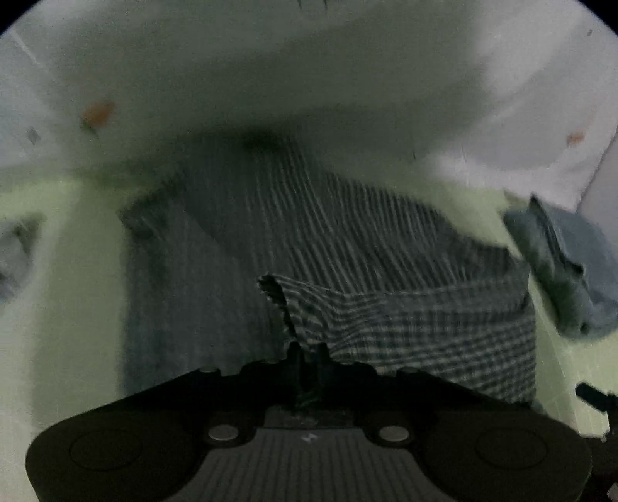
From the camera's viewpoint, the farther of the surface at [201, 463] and the dark blue-and-white checked cotton shirt near [386, 308] is the dark blue-and-white checked cotton shirt near [386, 308].
The estimated depth of the surface at [222, 134] from the camera is 324mm.
The segment joining the dark blue-and-white checked cotton shirt near [386, 308] and the surface at [444, 126] has a length of 322mm.
From the lens, the surface at [209, 338] is about 208mm away.
Weighing the surface at [447, 188] against the surface at [221, 110] for camera distance, the nearer is the surface at [221, 110].
From the lens, the surface at [444, 126] is about 356mm away.
The surface at [209, 251] sits 253mm from the camera.
The straight-line distance between the surface at [221, 110] and the surface at [201, 463] is 346mm.
